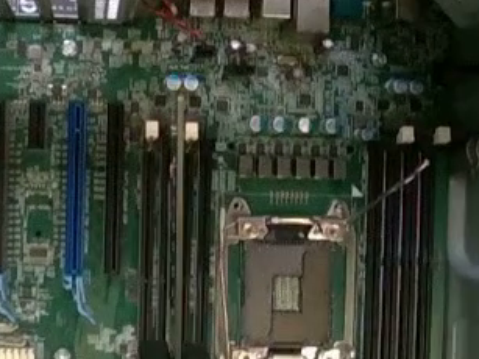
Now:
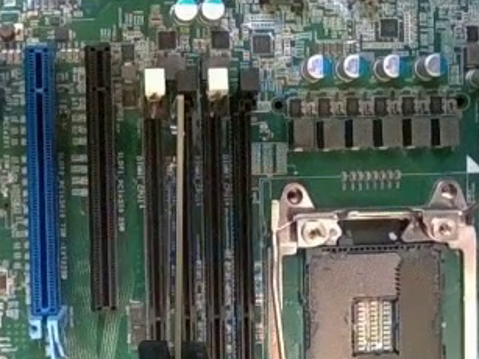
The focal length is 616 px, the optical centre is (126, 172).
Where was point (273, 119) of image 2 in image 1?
[227, 155]
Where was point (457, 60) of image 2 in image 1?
[349, 122]
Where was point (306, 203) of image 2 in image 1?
[246, 211]
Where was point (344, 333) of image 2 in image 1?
[266, 297]
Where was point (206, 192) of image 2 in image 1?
[181, 201]
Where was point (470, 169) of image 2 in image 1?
[354, 194]
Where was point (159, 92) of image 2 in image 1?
[155, 135]
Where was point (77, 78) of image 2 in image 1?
[101, 122]
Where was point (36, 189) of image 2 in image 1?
[72, 193]
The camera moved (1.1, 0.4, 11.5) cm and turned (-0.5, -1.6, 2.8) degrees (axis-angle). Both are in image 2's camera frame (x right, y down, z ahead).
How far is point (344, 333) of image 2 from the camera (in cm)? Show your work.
In image 1: (266, 297)
Lens distortion: small
Without the rotation = (266, 297) rotated by (0.5, 1.6, -2.8) degrees = (290, 285)
Parallax in x = 290 - 344 = -54 px
Pixels from centre = 290 - 126 = 164 px
Depth = (focal length * move right - pixels from centre * move ahead) / parallax = (616 * 1.1 - 164 * 11.5) / (-54) = (677.6 - 1886) / (-54) = -1208.4 / (-54) = 22.4 cm
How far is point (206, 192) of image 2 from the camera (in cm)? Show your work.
In image 1: (181, 201)
Lens distortion: small
Without the rotation = (181, 201) rotated by (0.5, 1.6, -2.8) degrees = (200, 193)
Parallax in x = 200 - 206 = -6 px, too small to triangulate
Depth by eye ~ 21.4 cm
